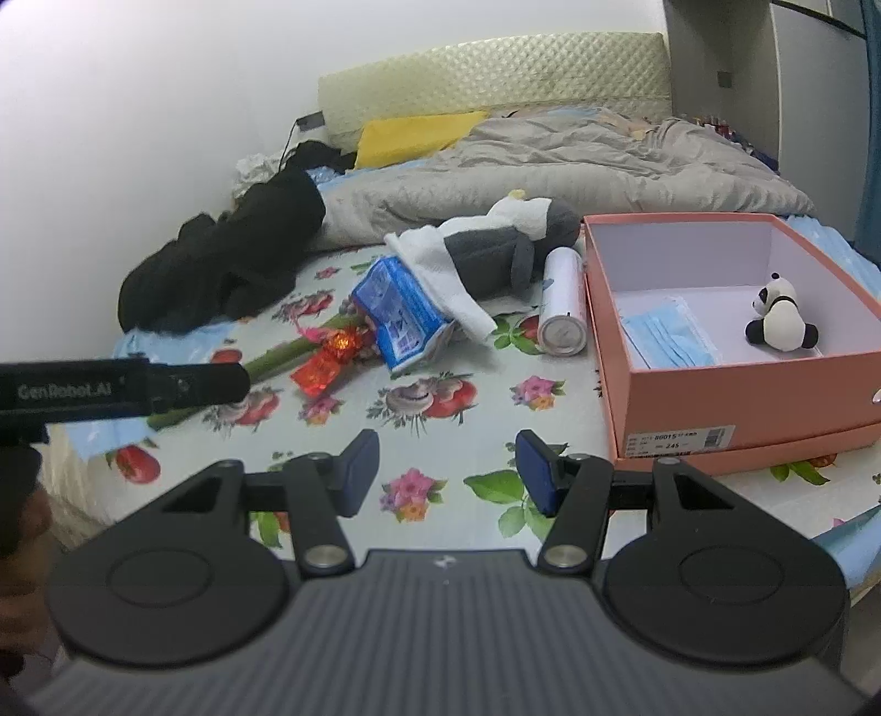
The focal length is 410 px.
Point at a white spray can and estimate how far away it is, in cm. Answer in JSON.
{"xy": [562, 309], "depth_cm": 46.1}
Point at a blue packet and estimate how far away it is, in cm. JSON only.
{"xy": [402, 320], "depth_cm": 51.9}
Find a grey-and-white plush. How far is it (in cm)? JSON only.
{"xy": [490, 248], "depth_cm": 54.7}
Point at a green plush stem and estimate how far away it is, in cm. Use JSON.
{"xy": [276, 358], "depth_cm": 55.6}
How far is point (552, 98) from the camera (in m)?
1.73
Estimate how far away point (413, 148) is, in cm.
174.7
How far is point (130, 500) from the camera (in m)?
0.35
